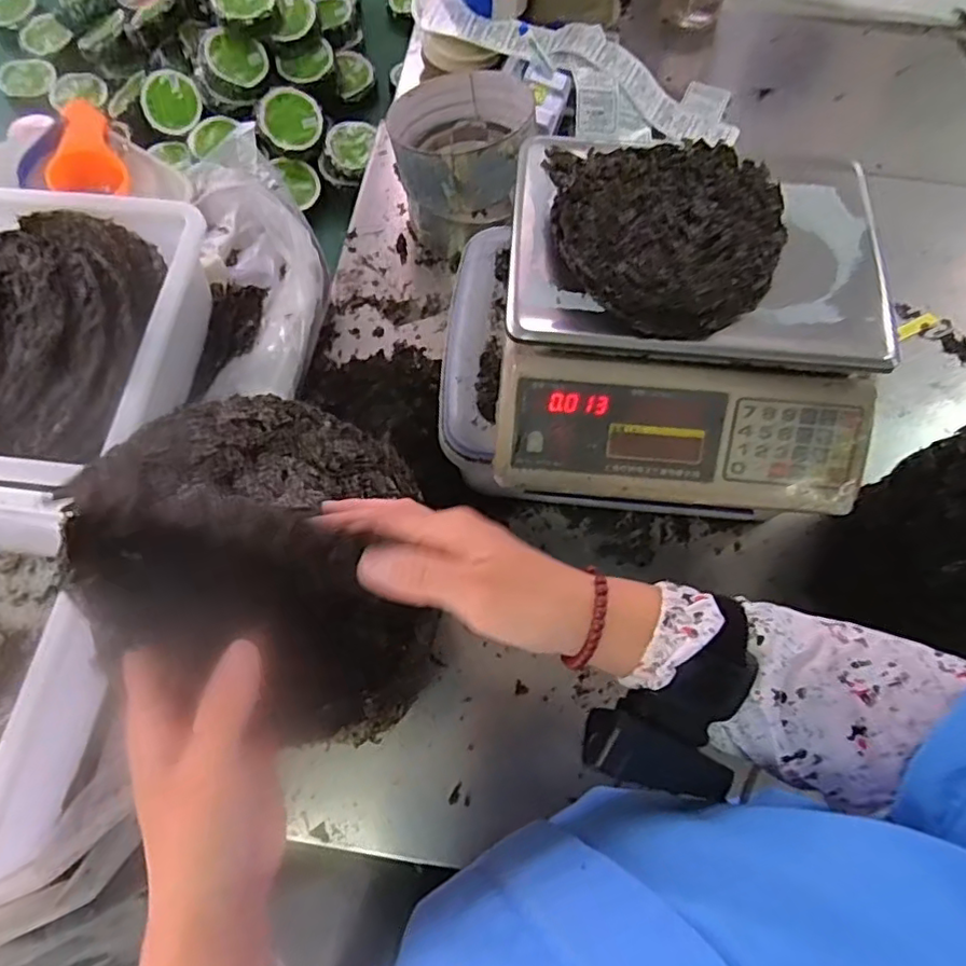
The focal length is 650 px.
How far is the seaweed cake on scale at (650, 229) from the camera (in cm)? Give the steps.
Opposite edges: (549, 240), (786, 240)
Physical span ≈ 20.2 cm
Span in the image = 786 - 549 = 237 px
Distance from the camera = focal length · physical span / span in the image = 650 · 20.2 / 237 = 55.4 cm
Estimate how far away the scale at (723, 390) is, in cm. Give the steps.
Opposite edges: (505, 323), (895, 325)
Physical span ≈ 36.3 cm
Span in the image = √((895 - 505)² + (325 - 323)²) = 390 px
Distance from the camera = focal length · physical span / span in the image = 650 · 36.3 / 390 = 60.5 cm
